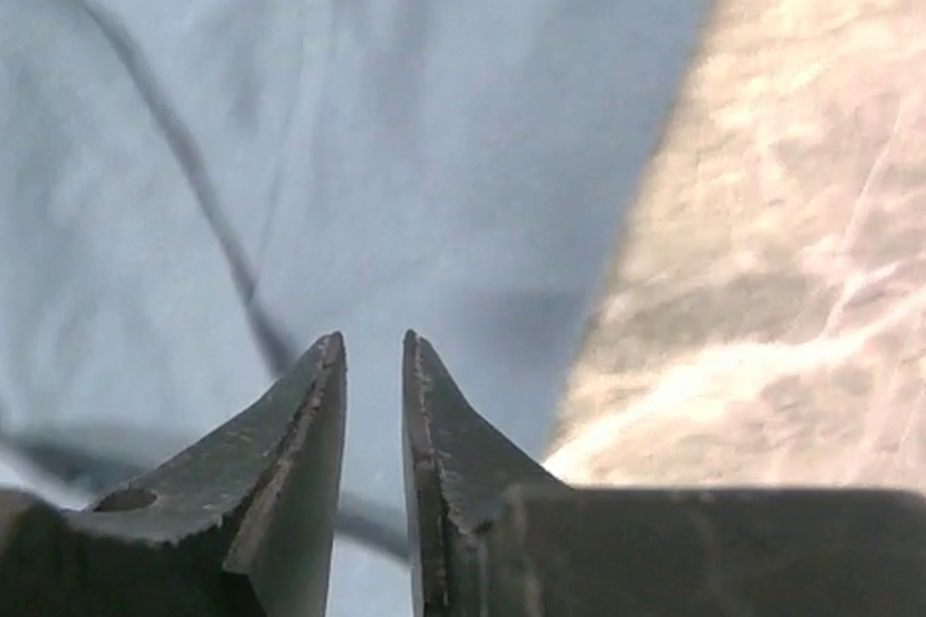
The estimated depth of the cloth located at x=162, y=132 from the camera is 8.8 in.
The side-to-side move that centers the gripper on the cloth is 2.5 in to the left.
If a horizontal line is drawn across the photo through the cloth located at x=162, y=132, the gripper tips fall below it.
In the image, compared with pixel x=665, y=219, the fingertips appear lower.
